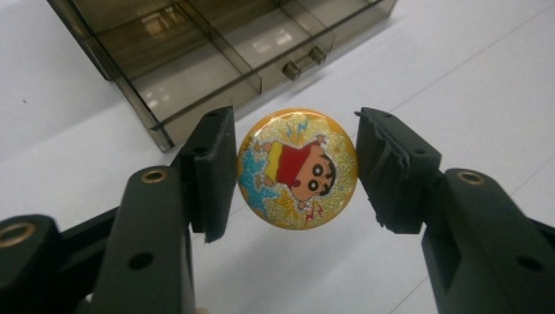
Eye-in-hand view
How wide should I open the fingers to get around the round yellow badge? 4.5 cm
